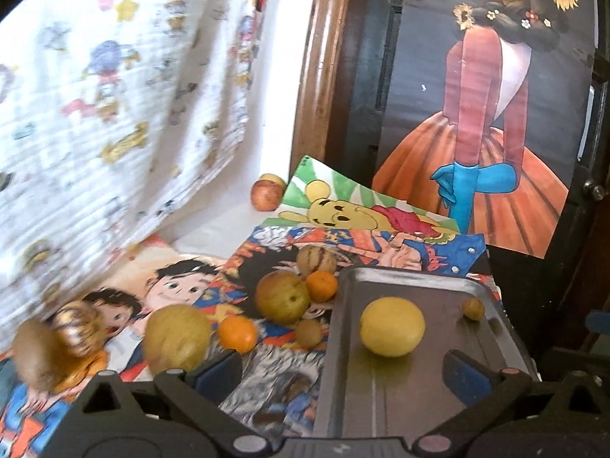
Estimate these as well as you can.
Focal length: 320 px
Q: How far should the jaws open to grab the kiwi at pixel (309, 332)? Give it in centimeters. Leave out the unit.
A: 2.6
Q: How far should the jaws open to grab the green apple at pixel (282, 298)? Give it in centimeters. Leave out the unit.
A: 5.3
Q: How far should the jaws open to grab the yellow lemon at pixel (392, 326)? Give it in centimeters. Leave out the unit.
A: 6.1
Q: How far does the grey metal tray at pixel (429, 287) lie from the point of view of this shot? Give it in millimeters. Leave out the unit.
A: 409
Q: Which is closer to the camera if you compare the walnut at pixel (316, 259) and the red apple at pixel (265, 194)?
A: walnut
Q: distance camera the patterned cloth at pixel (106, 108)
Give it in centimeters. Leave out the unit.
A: 20.4
